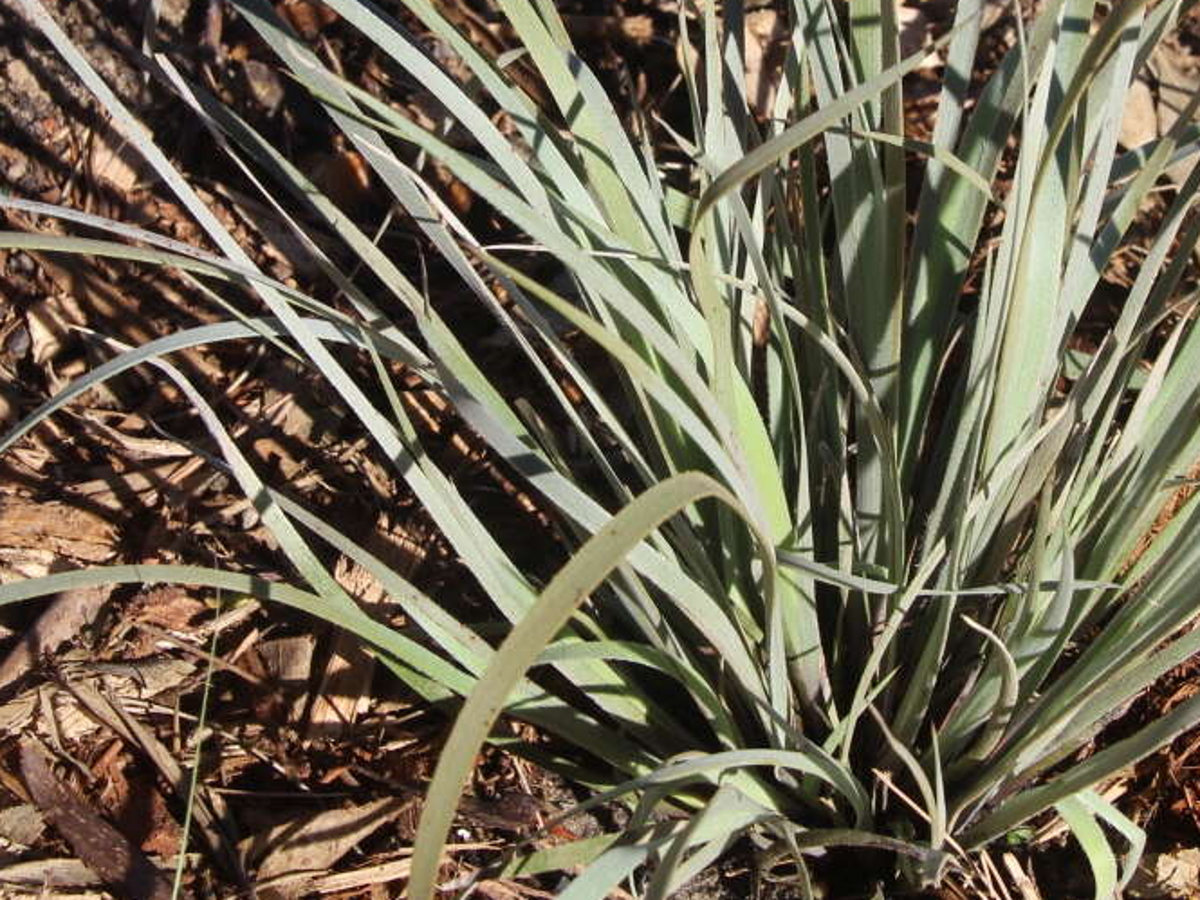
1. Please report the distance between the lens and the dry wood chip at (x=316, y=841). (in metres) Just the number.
0.723
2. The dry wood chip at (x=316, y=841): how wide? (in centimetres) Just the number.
1.6
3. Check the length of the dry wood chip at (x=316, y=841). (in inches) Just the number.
1.8
